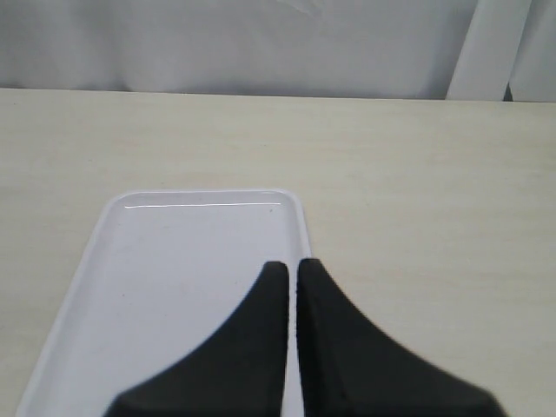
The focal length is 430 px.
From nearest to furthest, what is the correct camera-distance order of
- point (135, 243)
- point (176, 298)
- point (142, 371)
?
point (142, 371), point (176, 298), point (135, 243)

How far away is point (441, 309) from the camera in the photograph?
0.352m

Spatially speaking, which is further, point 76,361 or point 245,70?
point 245,70

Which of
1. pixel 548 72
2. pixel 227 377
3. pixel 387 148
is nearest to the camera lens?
pixel 227 377

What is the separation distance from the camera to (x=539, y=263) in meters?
0.399

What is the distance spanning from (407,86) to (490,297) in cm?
41.7

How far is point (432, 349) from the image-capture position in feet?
1.056

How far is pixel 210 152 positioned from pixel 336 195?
175 millimetres

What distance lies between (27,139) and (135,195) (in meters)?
0.221

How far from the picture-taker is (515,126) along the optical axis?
24.60 inches

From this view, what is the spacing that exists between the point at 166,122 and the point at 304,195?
0.251m

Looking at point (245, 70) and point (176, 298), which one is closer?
point (176, 298)

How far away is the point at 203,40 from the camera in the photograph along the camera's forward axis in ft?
2.100

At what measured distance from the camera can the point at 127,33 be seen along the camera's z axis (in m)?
0.625

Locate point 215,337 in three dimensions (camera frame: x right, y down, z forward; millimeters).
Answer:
(-11, 26, 77)

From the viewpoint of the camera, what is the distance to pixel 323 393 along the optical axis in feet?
0.198

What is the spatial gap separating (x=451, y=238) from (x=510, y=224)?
7.2 centimetres

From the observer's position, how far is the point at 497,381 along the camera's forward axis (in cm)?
30.3

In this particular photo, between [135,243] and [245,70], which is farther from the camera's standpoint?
[245,70]

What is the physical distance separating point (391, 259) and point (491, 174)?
0.212 m

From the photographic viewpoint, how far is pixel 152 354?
31.2 centimetres

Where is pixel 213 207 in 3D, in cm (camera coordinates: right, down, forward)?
(-6.7, 1.7, 44.9)

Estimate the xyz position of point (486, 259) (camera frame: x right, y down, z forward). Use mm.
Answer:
(195, 63, 401)
